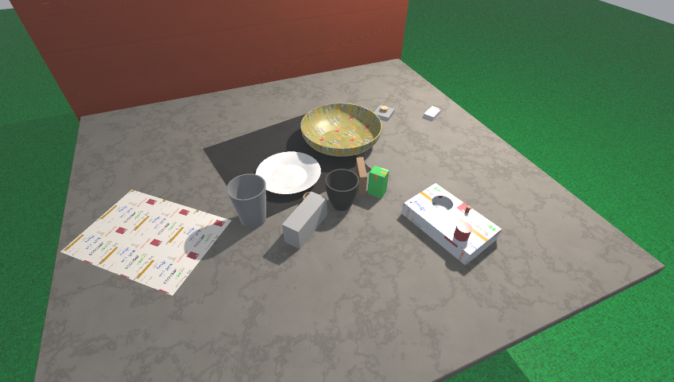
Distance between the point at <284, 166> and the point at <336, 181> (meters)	0.18 meters
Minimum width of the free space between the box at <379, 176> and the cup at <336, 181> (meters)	0.04 meters
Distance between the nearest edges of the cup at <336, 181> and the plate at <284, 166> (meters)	0.05 meters
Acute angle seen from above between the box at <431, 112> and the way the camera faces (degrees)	36°
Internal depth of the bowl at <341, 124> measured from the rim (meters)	0.06 meters
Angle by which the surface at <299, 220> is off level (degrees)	0°
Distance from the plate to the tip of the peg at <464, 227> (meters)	0.03 meters
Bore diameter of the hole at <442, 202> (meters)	0.05 meters
